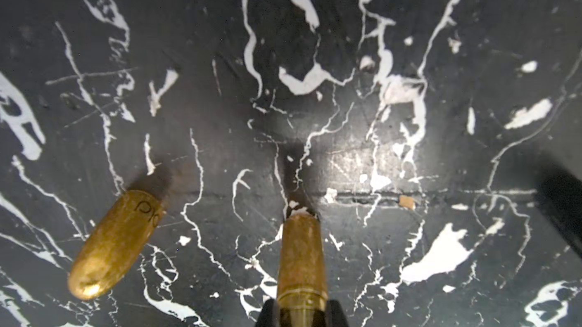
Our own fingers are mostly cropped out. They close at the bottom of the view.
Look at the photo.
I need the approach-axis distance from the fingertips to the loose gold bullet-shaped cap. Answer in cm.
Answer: 1.5 centimetres
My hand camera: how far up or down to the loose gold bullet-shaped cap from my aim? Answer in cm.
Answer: Up 1.7 centimetres
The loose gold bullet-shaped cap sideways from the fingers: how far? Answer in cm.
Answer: Left 6.9 centimetres
